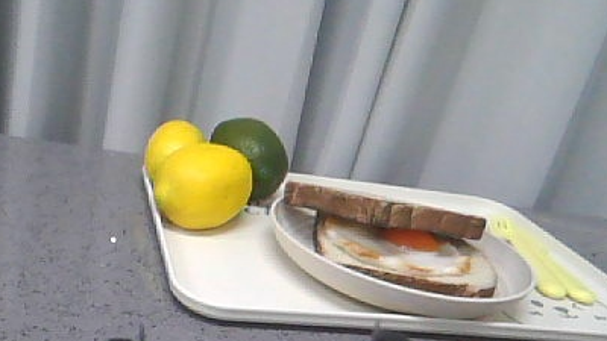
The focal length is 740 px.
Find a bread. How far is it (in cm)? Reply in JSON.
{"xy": [380, 203], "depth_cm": 49.5}
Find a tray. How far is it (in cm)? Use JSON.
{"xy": [222, 281], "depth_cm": 49.4}
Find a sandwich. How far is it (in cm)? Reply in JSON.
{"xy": [405, 235], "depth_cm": 54.5}
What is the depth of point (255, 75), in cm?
72.3
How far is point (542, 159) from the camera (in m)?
0.824
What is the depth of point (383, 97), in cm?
75.1
